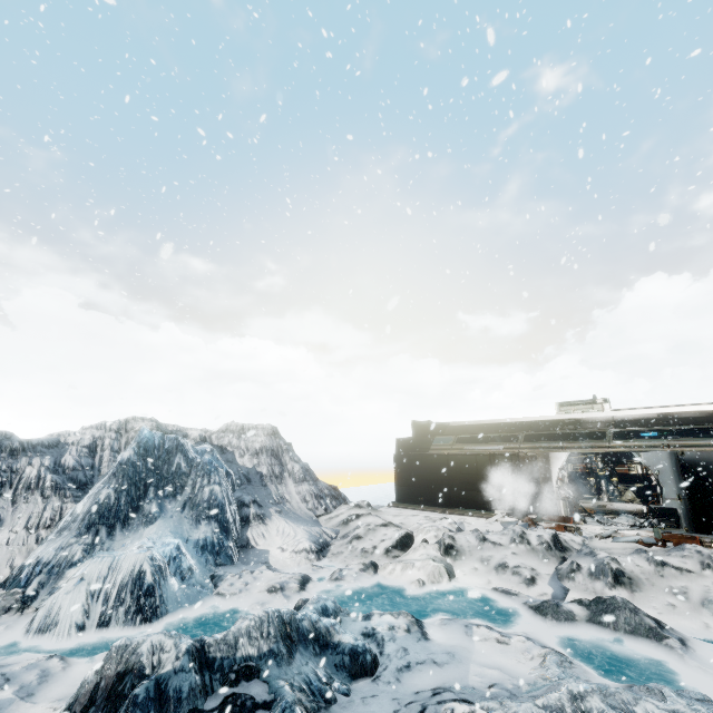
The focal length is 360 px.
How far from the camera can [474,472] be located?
702 inches

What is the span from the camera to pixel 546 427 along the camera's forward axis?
712 inches

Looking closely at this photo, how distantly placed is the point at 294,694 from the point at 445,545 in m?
8.44

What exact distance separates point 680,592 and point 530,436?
13697 millimetres

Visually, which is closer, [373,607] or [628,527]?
[373,607]

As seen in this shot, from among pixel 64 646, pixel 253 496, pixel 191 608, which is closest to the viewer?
pixel 64 646

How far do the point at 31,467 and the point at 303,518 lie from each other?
462 inches

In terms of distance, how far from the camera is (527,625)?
8664 mm

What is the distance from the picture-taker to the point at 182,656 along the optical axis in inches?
221

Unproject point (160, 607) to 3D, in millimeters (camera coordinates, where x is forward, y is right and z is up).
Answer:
(9211, -5052, -6491)

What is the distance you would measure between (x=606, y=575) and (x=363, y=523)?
9.23 meters

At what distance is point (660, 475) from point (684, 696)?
935cm

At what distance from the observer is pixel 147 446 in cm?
1628

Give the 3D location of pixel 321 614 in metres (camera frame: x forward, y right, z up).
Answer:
(8.05, -0.79, -5.83)

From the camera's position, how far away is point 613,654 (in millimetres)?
7688

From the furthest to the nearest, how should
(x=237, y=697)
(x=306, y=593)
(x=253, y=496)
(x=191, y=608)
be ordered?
(x=253, y=496), (x=306, y=593), (x=191, y=608), (x=237, y=697)

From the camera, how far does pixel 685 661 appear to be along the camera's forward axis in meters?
7.04

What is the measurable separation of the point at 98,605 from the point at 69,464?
955 centimetres

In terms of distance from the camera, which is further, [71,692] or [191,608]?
[191,608]

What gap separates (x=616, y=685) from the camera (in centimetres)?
635

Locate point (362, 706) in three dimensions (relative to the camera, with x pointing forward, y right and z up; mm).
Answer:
(5719, 98, -5620)

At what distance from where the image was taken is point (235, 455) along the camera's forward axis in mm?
19984

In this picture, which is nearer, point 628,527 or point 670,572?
point 670,572
